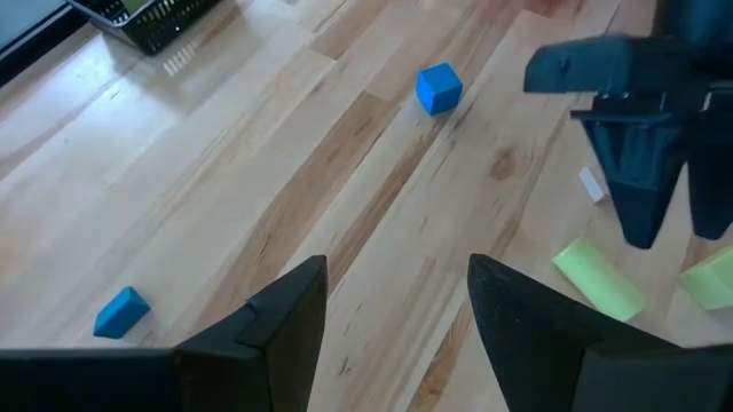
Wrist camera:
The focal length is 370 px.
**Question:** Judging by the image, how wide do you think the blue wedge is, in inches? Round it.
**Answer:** 1

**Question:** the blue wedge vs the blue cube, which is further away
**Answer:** blue cube

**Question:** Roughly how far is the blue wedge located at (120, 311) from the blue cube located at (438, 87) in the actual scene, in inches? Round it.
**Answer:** 12

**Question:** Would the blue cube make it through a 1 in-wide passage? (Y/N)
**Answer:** N

